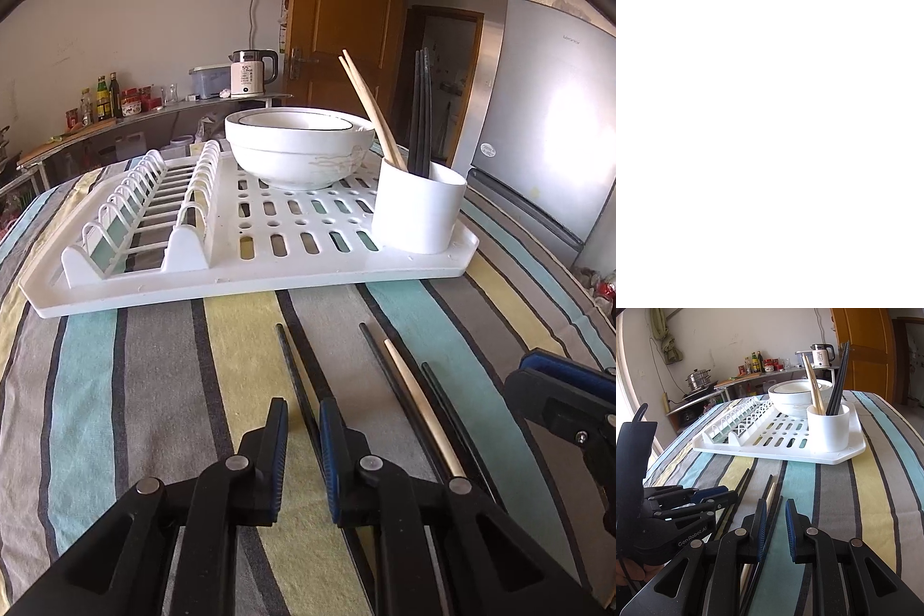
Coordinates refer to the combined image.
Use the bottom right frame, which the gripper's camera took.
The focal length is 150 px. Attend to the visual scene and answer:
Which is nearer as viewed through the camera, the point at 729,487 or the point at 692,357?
the point at 729,487

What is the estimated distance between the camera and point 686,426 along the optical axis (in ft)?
4.780

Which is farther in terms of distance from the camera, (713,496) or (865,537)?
(713,496)

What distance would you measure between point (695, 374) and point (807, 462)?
1.543 meters

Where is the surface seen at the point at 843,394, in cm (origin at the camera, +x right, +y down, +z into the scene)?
(26.3, -24.6, 44.3)

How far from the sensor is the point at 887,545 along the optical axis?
0.325 ft

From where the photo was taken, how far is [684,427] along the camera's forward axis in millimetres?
1456

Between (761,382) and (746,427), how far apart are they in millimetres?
1379

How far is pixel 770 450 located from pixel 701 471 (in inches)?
5.64

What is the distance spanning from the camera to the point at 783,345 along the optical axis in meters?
1.243

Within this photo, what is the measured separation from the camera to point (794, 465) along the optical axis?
0.733 ft

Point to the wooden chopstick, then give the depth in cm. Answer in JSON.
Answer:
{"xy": [770, 497], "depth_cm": 18.3}

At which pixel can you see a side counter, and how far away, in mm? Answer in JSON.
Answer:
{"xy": [752, 376], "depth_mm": 1150}

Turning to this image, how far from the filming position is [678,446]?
1.294 ft

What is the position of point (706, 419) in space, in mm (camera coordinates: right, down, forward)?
(-249, -165, 517)

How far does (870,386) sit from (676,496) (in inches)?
71.46

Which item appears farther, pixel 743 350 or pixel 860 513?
pixel 743 350

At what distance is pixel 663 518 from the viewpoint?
9.8 centimetres

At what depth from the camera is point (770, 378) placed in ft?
4.753

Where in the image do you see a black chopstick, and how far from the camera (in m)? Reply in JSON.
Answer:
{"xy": [777, 511], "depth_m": 0.168}
